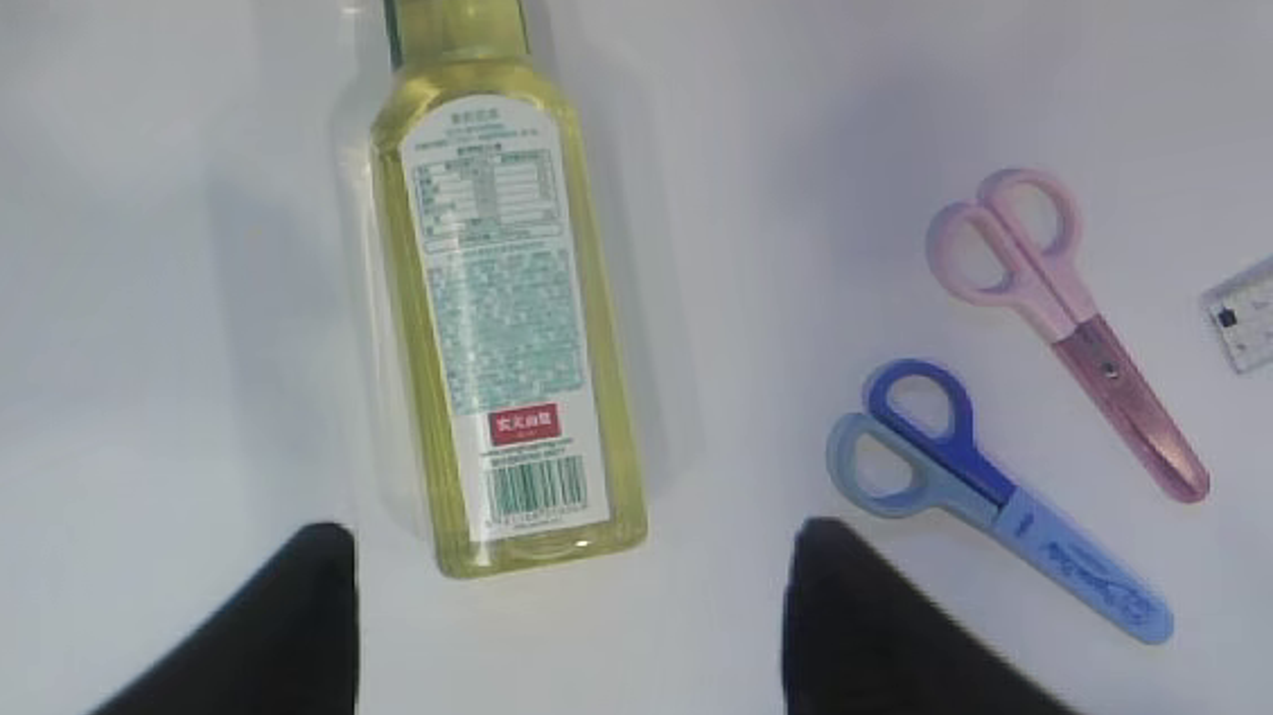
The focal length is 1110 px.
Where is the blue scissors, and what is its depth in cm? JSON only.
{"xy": [953, 479], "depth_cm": 35.3}
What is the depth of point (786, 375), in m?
0.358
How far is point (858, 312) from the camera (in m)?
0.363
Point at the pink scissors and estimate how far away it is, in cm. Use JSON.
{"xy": [1039, 285], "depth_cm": 36.6}
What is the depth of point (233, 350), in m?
0.344
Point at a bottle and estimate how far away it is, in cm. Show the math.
Position in the image: (484, 190)
Edge pixels: (383, 229), (590, 194)
Apparent span = √((590 − 383)² + (229 − 194)²) = 210 px
Real span ≈ 5.7 cm
Distance = focal length × real span ÷ apparent span = 1110 × 5.7 ÷ 210 = 30.1 cm
